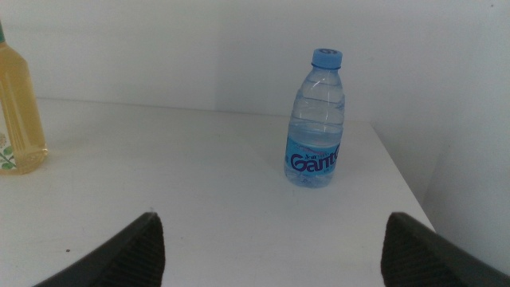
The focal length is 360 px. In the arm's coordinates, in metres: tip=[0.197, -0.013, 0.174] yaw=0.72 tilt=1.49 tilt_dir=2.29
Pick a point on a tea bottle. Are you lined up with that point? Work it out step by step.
Tea bottle: at (17, 112)
Where the gripper would land if it went straight down: below the image
Offset right in the image ≈ -0.263 m
Offset up in the image ≈ 0.275 m
Image right, in the arm's axes = (cos(yaw), sin(yaw)) = (cos(0.72), sin(0.72)) = (0.752, 0.659)
Image up, in the arm's axes = (-sin(yaw), cos(yaw)) = (-0.659, 0.752)
Move = offset right × image right + offset up × image up = -0.263 × (0.752, 0.659) + 0.275 × (-0.659, 0.752) = (-0.379, 0.033) m
Goal = tip + move = (0.197, -0.013) + (-0.379, 0.033) = (-0.182, 0.020) m
Distance to move = √((-0.379)² + 0.033²) = 0.380 m
Lined up (within 0.02 m)? 0.380 ≥ 0.02, so no
